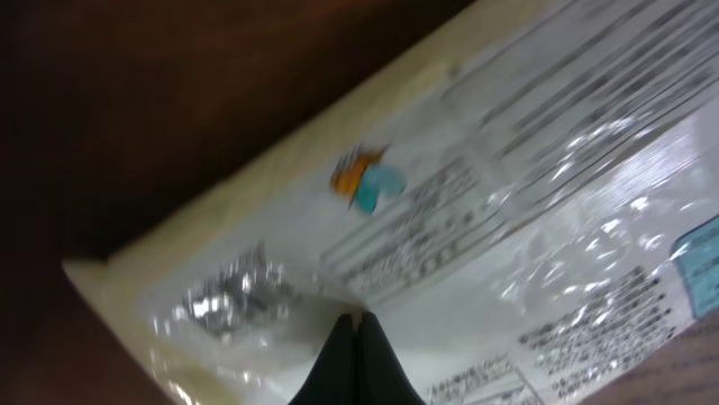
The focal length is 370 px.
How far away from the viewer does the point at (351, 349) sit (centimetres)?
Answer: 7.3 cm
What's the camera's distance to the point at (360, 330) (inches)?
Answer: 3.3 in
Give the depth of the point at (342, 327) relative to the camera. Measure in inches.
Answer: 3.3 in
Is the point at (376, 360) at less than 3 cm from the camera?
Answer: No
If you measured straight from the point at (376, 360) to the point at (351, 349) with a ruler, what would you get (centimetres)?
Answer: 0.7 cm
